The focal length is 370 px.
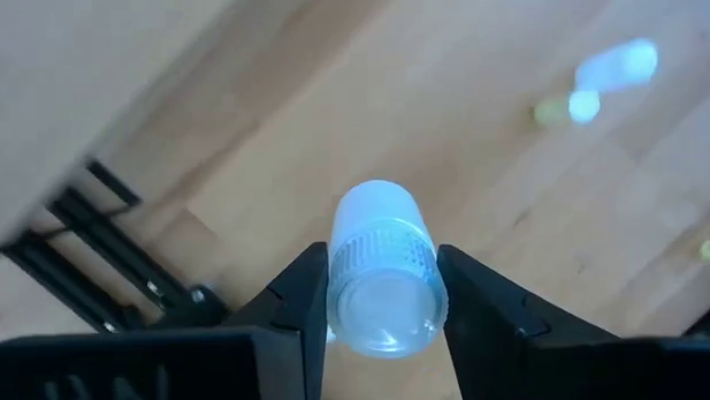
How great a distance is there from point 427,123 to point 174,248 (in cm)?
27.0

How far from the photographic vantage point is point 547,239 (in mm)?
384

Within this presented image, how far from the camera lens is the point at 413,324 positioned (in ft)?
0.294

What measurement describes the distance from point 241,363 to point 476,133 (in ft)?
1.179

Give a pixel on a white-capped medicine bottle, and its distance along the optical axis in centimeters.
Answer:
(378,269), 8.6 centimeters

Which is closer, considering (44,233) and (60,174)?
(60,174)

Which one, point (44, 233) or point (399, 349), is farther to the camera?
point (44, 233)

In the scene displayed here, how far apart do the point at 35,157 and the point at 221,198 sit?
16.3 cm

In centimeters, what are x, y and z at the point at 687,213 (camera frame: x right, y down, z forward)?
(35.4, 1.5, 39.4)

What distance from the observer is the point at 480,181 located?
0.371 meters

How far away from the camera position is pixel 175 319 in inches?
13.21

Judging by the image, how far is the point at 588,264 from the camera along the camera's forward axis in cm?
39.2

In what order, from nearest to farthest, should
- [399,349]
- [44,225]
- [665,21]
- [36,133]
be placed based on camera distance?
1. [399,349]
2. [36,133]
3. [44,225]
4. [665,21]

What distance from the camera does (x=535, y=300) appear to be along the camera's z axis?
0.071m

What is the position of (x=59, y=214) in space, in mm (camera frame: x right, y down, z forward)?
(-265, 13, 328)

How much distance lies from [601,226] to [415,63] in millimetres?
256

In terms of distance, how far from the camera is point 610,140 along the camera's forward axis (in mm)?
377

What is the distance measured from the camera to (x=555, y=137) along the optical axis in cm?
37.1
